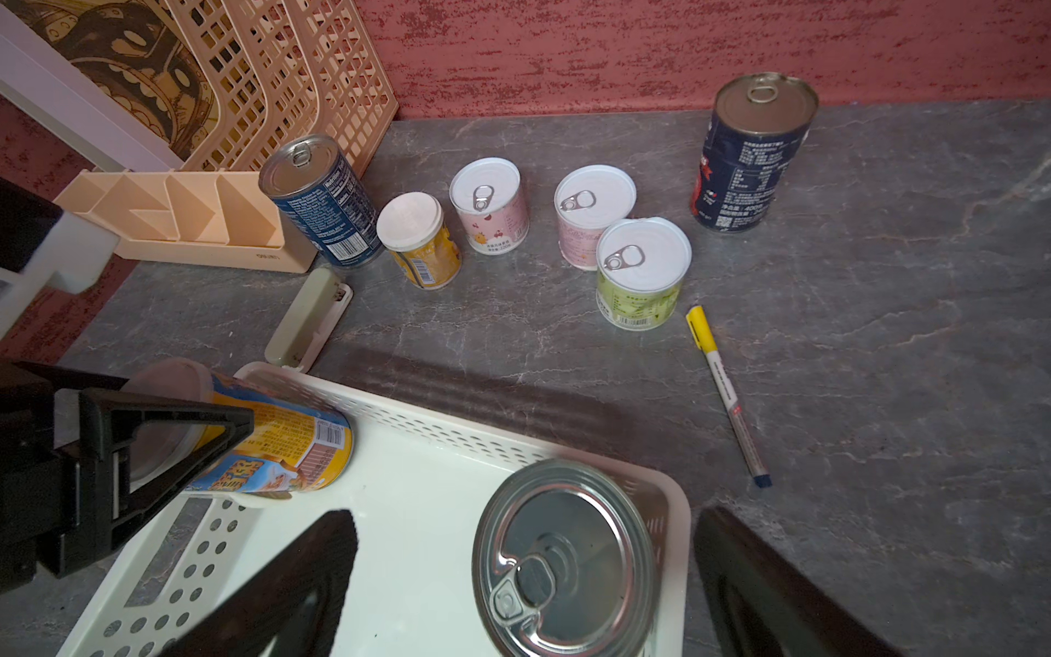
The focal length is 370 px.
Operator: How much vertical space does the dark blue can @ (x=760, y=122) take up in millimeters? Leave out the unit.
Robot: 107
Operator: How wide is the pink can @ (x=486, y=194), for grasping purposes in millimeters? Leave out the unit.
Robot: 69
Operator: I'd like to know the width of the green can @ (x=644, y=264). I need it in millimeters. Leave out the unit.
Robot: 68
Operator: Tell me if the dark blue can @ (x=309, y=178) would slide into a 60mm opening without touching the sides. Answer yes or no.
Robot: No
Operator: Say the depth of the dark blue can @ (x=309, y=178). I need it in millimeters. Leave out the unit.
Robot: 360
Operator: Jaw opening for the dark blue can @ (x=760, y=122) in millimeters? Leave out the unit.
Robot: 68
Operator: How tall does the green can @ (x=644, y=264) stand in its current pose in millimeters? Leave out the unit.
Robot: 61
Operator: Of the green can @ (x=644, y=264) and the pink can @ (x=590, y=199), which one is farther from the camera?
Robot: pink can
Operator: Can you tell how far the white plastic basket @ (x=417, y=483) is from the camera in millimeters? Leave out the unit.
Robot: 310
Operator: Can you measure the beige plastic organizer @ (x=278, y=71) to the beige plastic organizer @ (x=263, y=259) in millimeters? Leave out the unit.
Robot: 239
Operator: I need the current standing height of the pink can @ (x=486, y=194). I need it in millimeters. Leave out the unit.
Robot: 60
